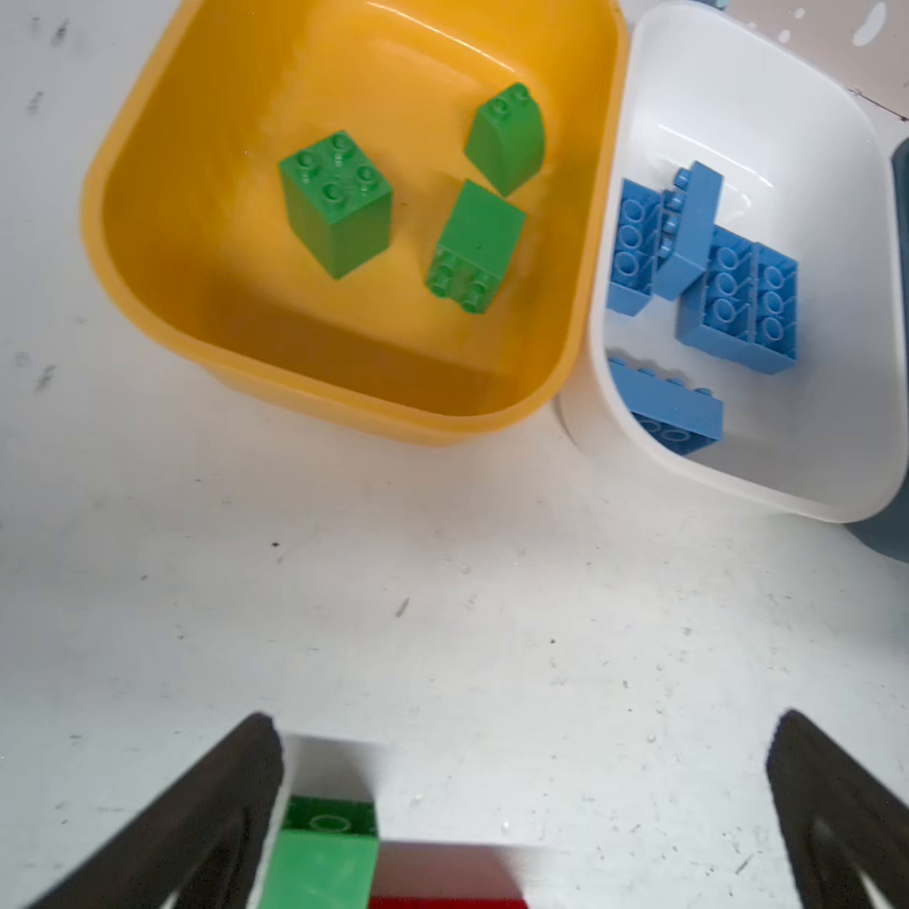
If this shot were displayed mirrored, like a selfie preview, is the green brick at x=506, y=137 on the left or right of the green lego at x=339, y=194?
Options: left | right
left
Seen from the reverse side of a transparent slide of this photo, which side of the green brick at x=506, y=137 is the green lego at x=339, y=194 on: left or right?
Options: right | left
right
